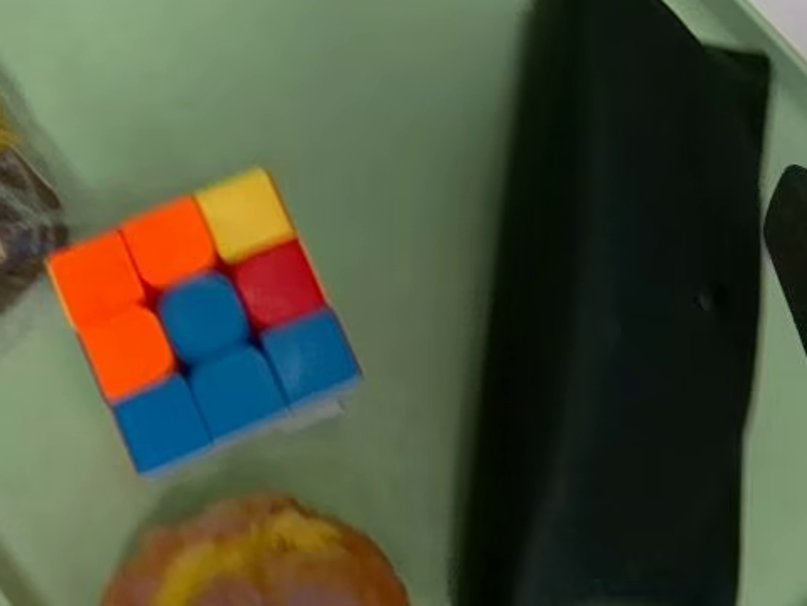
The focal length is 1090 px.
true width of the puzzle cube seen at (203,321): 5.5 centimetres
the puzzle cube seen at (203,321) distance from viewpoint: 24.9 centimetres
